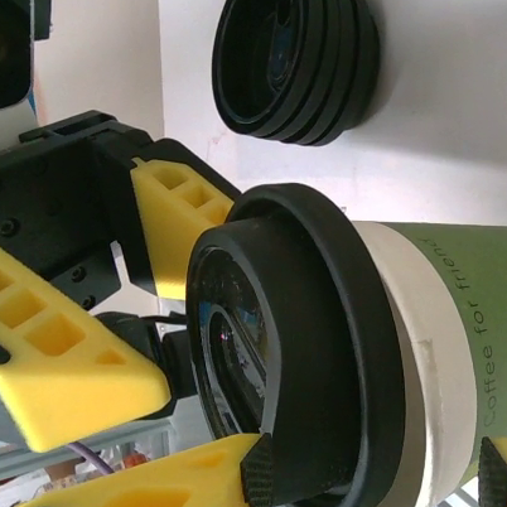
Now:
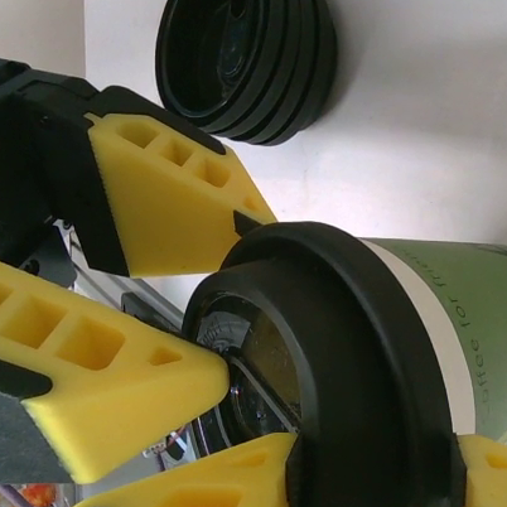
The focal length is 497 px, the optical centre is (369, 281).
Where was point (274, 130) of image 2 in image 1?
[321, 130]
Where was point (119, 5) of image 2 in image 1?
[188, 23]
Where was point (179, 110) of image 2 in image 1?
[233, 117]
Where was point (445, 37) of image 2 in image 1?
[481, 25]
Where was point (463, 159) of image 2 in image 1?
[502, 148]
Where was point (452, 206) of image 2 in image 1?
[493, 196]
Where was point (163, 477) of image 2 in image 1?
on the gripper
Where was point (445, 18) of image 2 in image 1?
[481, 6]
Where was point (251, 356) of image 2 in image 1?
moved
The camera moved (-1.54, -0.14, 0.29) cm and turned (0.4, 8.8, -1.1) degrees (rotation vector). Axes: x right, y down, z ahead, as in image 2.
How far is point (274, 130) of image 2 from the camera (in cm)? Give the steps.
Same point in image 1: (321, 130)
Lens distortion: small
Corrected for the turn = (321, 130) rotated by (-0.4, -8.8, 1.1) degrees = (245, 128)
Parallax in x = 245 - 274 = -29 px
Pixels from centre = 245 - 369 = -124 px
Depth = (focal length * move right - pixels from centre * move ahead) / parallax = (497 * (-1.54) - (-124) * 0.29) / (-29) = (-765.38 - (-35.96)) / (-29) = -729.42 / (-29) = 25.2 cm
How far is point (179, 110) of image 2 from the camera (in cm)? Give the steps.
Same point in image 1: (233, 117)
Lens distortion: small
Corrected for the turn = (233, 117) rotated by (-0.4, -8.8, 1.1) degrees = (150, 108)
Parallax in x = 150 - 179 = -29 px
Pixels from centre = 150 - 369 = -219 px
Depth = (focal length * move right - pixels from centre * move ahead) / parallax = (497 * (-1.54) - (-219) * 0.29) / (-29) = (-765.38 - (-63.51)) / (-29) = -701.87 / (-29) = 24.2 cm
